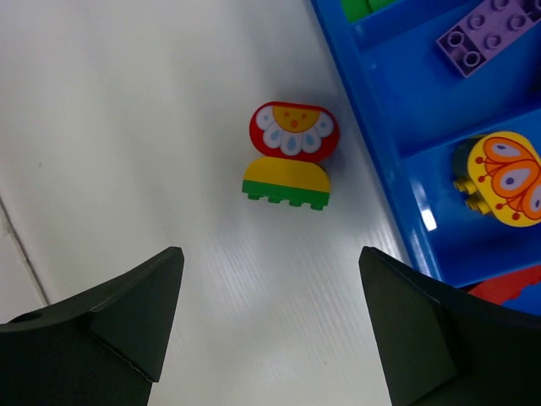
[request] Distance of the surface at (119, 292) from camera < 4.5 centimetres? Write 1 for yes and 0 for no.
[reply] 0
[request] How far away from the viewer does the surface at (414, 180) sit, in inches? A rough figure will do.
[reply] About 10 inches
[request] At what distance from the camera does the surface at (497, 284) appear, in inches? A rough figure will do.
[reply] About 9 inches
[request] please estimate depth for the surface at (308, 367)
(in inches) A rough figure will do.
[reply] About 11 inches
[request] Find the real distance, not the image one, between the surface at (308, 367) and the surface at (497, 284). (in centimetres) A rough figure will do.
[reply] About 16 centimetres
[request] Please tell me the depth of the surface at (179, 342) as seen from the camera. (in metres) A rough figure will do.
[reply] About 0.31 metres
